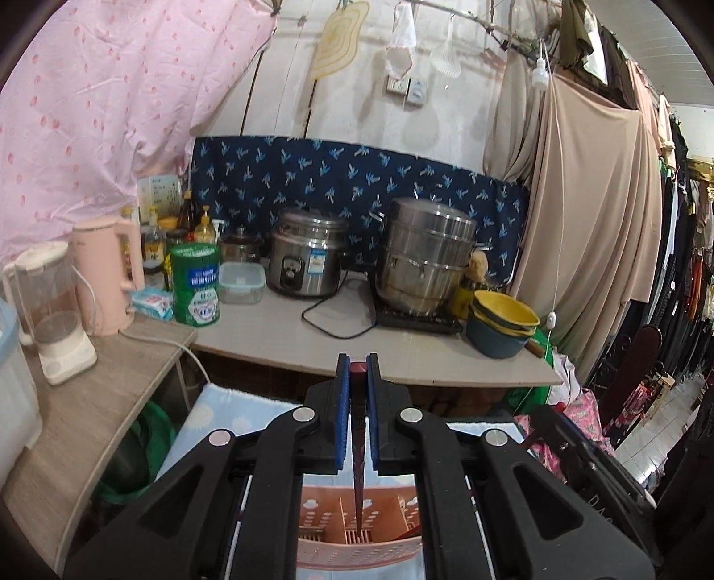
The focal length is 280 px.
Question: What's the distance from my viewpoint to point 178,348? Round it.
Answer: The camera is separated from point 178,348 by 46 cm.

Question: In this picture, how far from the camera is the counter @ 393,348? Round it.
Answer: Seen from the camera, the counter @ 393,348 lies at a depth of 70 cm.

Question: What is the depth value of point 291,346? Round it.
Answer: In this image, the depth of point 291,346 is roughly 62 cm.

Question: How far does the camera sit from point 502,89? Round it.
Answer: Point 502,89 is at a depth of 88 cm.

Question: Between point 185,100 and point 242,196, which is nearer the lens?
Answer: Of point 242,196 and point 185,100, the one in front from the camera's view is point 185,100.

